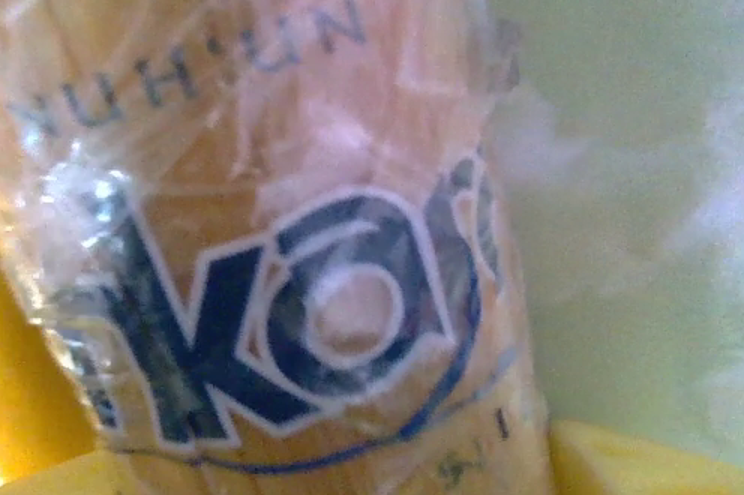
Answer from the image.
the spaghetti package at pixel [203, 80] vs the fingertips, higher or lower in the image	higher
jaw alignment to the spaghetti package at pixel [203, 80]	2 centimeters to the left and 6 centimeters up
